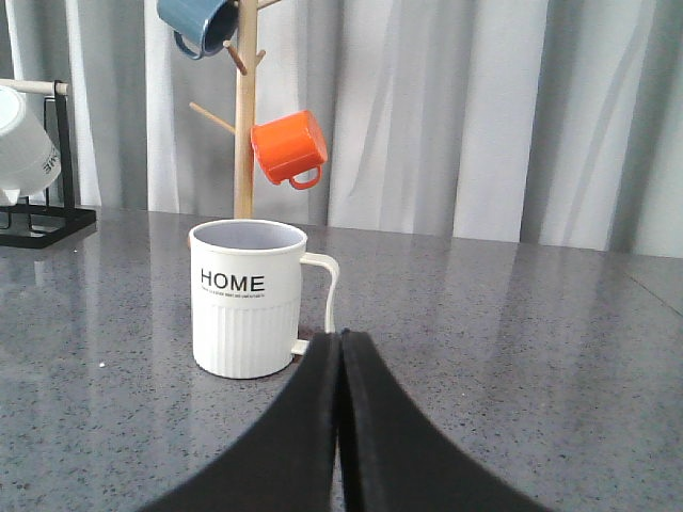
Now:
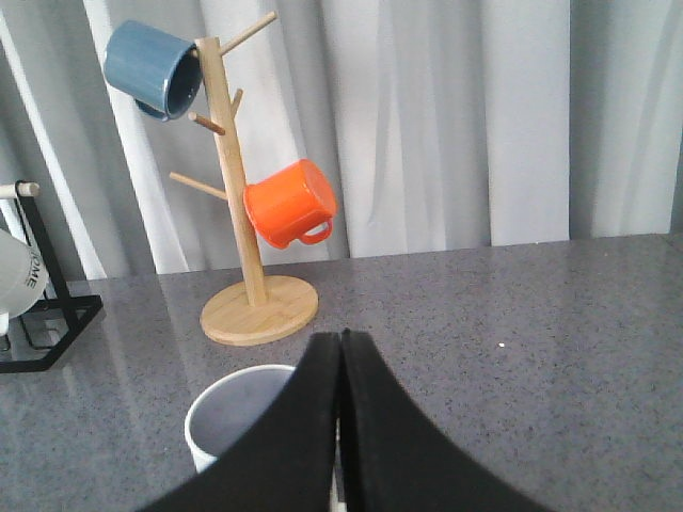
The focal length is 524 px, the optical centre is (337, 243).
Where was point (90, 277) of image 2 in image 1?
[85, 203]
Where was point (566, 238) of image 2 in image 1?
[516, 240]
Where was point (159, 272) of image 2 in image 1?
[150, 209]
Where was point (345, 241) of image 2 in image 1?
[325, 211]
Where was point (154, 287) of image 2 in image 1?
[143, 217]
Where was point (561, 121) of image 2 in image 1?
[526, 132]
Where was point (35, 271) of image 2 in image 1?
[52, 160]
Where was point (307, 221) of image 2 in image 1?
[302, 163]
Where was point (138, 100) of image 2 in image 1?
[178, 34]
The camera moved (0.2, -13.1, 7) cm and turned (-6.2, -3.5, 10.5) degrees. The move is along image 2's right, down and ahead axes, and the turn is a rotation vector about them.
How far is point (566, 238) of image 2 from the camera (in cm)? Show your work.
In image 1: (516, 240)
Lens distortion: small
With the camera's turn undone = (516, 240) rotated by (6.2, 3.5, -10.5) degrees = (545, 146)
Parallax in y = 146 − 238 = -92 px
Pixels from centre = 146 − 243 = -97 px
Depth = (focal length × move down − pixels from centre × move ahead) ÷ parallax = (524 × (-13.1) − (-97) × 7) ÷ (-92) = (-6864.4 − (-679)) ÷ (-92) = -6185.4 ÷ (-92) = 67.2 cm
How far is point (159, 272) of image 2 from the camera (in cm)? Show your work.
In image 1: (150, 209)
Lens distortion: small
With the camera's turn undone = (150, 209) rotated by (6.2, 3.5, -10.5) degrees = (176, 185)
Parallax in y = 185 − 272 = -87 px
Pixels from centre = 185 − 243 = -58 px
Depth = (focal length × move down − pixels from centre × move ahead) ÷ parallax = (524 × (-13.1) − (-58) × 7) ÷ (-87) = (-6864.4 − (-406)) ÷ (-87) = -6458.4 ÷ (-87) = 74.2 cm
